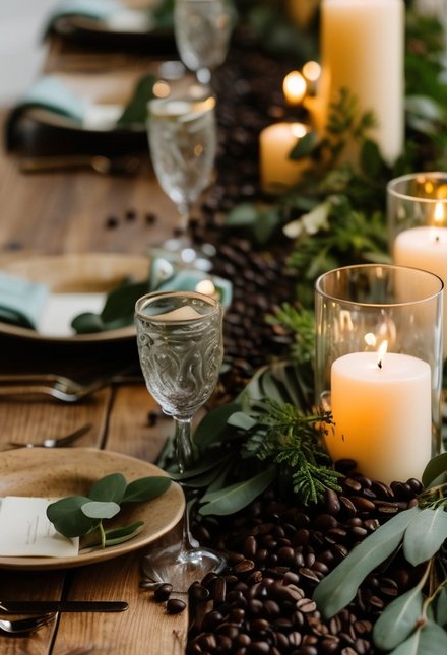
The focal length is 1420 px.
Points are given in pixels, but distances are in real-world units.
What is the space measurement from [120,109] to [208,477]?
1.24 metres

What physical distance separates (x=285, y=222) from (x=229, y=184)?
22cm

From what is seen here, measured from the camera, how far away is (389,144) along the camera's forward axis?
6.29ft

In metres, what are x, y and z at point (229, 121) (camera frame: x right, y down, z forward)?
(0.01, -0.32, 2.22)

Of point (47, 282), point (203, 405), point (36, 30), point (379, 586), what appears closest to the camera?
point (379, 586)

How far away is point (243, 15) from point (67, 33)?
347 millimetres

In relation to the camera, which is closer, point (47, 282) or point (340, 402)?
point (340, 402)

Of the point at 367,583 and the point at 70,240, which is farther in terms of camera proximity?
the point at 70,240

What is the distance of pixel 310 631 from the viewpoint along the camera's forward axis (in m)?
1.00

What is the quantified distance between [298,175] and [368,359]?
0.78 metres

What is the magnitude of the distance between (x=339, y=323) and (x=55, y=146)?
3.79 ft

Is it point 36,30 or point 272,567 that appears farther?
point 36,30

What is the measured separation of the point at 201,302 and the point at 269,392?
5.7 inches

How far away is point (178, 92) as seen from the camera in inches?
95.1

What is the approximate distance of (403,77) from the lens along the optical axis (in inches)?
84.4

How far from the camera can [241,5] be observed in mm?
2839

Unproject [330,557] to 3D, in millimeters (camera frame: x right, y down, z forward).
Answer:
(81, 175, 1072)

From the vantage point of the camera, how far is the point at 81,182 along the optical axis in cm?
209

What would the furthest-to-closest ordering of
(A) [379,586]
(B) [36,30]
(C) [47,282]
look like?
(B) [36,30]
(C) [47,282]
(A) [379,586]

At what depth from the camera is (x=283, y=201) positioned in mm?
1841

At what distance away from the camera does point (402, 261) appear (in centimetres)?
145

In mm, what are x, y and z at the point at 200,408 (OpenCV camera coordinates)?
(-21, 76, 1333)

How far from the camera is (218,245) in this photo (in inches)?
71.2
